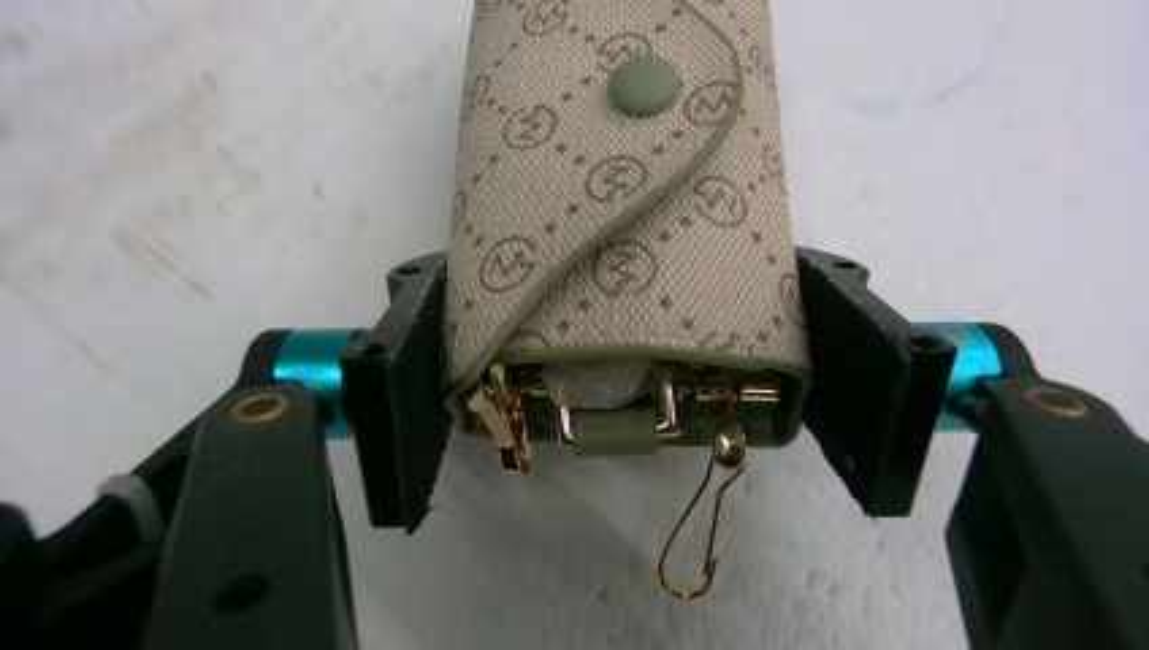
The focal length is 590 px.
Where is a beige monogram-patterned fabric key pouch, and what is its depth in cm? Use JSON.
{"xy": [624, 331], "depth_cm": 8.0}
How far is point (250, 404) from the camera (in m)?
0.070
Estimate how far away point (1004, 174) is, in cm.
14.4
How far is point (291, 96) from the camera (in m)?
0.147
